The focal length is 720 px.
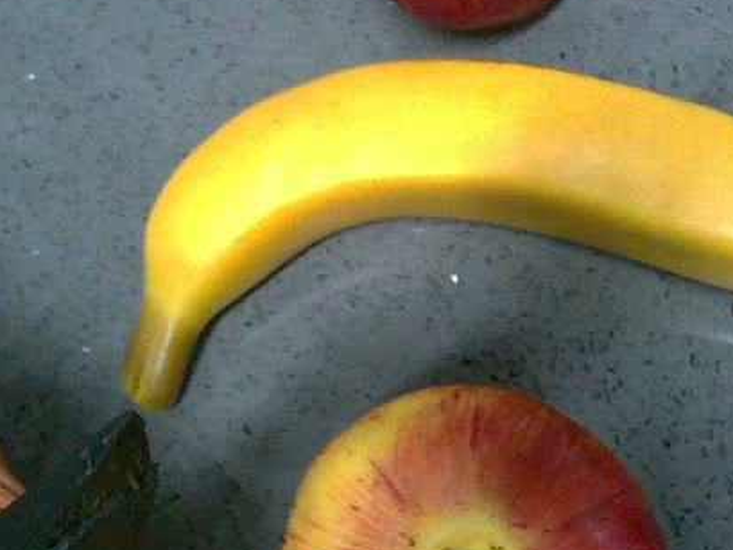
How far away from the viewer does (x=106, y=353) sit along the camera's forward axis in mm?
210

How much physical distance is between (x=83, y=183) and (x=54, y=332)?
0.051m

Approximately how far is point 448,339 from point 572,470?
0.261ft

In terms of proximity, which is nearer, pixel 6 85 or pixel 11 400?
pixel 11 400

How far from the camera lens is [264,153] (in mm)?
181

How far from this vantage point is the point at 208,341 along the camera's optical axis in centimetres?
20.4

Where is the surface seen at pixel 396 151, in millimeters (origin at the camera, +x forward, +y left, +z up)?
(173, -7, 30)

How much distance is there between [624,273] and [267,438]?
0.334 feet

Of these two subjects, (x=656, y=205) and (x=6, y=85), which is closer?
(x=656, y=205)

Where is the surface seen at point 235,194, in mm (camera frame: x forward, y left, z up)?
(182, 33, 21)

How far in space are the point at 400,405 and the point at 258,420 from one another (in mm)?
80

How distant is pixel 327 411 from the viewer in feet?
0.618

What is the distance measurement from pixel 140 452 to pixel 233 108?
15.8 cm

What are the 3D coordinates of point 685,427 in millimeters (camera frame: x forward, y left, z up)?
(166, -74, -36)

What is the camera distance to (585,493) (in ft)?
0.355

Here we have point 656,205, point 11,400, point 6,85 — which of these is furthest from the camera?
point 6,85

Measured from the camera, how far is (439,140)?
0.555ft

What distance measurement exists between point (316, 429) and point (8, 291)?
11.4 centimetres

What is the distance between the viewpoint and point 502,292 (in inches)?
7.43

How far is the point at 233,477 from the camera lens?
187 mm

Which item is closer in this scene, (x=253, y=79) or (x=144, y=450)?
(x=144, y=450)

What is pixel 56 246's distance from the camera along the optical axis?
22.9 centimetres

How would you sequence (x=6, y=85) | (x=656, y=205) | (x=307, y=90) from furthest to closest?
(x=6, y=85) > (x=307, y=90) > (x=656, y=205)
